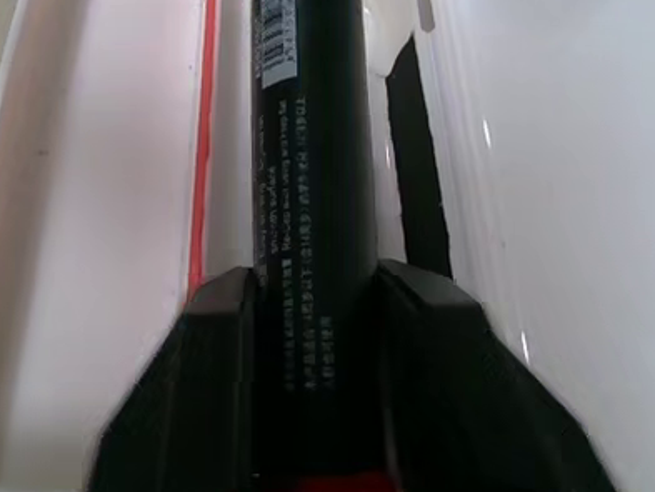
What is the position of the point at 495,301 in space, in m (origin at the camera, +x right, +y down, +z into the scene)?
(0.035, 0.012, 0.144)

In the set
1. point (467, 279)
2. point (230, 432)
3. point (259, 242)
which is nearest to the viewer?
point (230, 432)

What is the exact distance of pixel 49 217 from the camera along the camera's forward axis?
0.129 meters

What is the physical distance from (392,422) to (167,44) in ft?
0.366

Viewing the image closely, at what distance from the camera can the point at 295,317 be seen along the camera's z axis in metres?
0.088

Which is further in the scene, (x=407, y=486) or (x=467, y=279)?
(x=467, y=279)

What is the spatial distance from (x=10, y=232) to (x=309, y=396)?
0.248 ft

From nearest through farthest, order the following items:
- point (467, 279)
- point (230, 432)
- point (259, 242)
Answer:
point (230, 432) < point (259, 242) < point (467, 279)

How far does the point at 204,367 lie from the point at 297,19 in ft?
0.198

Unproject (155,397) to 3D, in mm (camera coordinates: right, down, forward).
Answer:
(-18, 16, 66)

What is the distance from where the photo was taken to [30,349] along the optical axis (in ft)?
0.379

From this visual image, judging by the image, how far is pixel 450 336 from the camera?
76 mm

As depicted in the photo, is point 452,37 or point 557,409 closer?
point 557,409

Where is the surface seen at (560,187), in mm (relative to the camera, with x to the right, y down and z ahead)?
(50, -13, 146)

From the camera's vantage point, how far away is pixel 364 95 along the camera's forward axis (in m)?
0.104

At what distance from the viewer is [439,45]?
17.7 cm

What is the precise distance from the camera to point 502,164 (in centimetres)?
15.7

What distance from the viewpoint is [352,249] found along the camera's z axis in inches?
3.64

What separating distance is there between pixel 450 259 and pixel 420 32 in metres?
0.069

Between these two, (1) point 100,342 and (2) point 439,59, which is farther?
(2) point 439,59

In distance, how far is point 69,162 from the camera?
0.444 feet

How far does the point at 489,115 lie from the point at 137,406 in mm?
125

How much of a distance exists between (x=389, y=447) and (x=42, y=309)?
2.83 inches
